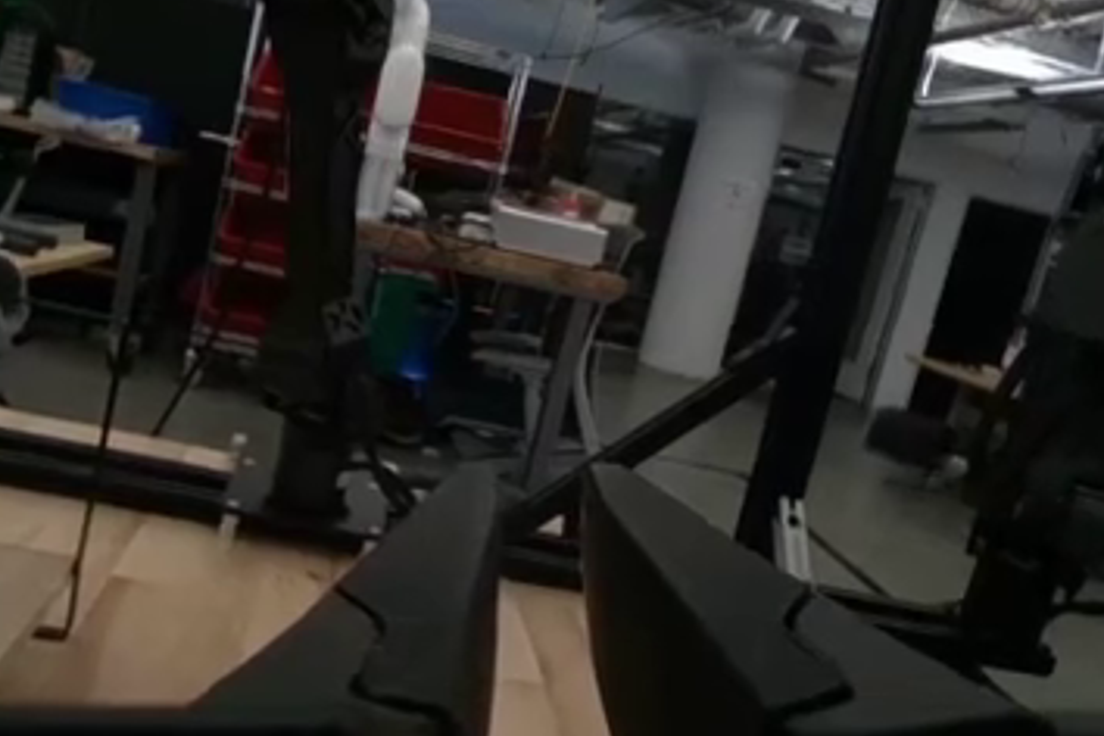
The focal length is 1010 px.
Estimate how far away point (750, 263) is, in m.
5.002
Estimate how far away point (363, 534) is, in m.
0.783
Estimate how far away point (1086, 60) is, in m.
4.817
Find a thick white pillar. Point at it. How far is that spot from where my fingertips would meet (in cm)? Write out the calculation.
Where the fingertips would meet: pixel (558, 522), depth ≈ 11.0 cm
Thick white pillar: pixel (746, 92), depth ≈ 503.0 cm
Forward = object depth - fingertip depth = 503.0 - 11.0 = 492.0 cm
Right of the fingertips ≈ 139.6 cm
Down from the fingertips ≈ -128.9 cm
Distance = sqrt(forward^2 + right^2 + down^2) = sqrt(492.0^2 + 139.6^2 + (-128.9)^2) = 527.4 cm
